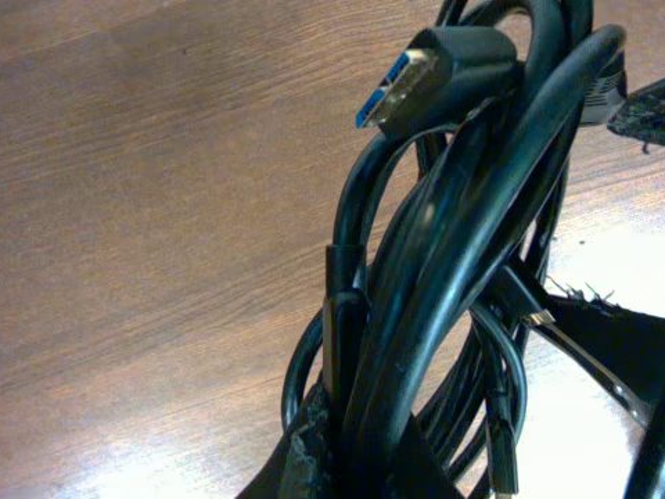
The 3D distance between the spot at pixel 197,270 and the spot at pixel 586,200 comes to 0.36 m.
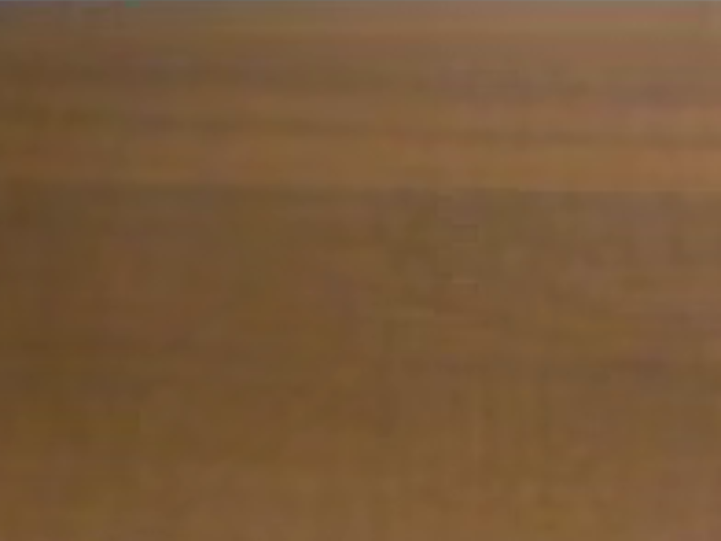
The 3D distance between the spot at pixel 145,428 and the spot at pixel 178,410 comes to 0.02 m.
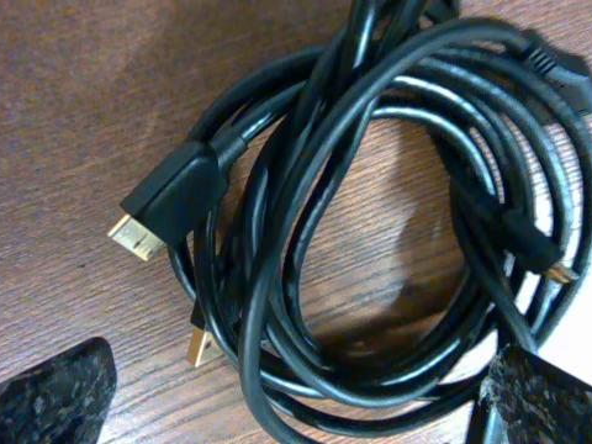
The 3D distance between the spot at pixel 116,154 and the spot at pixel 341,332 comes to 0.10 m.
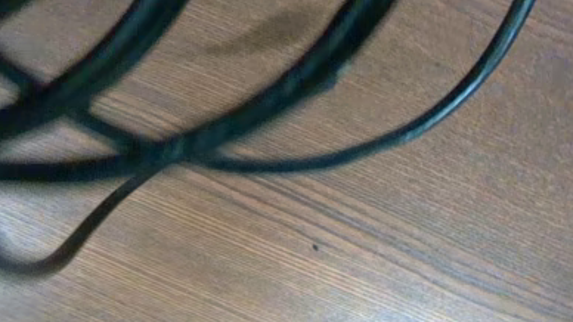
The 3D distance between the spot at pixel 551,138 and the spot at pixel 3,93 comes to 0.36 m.
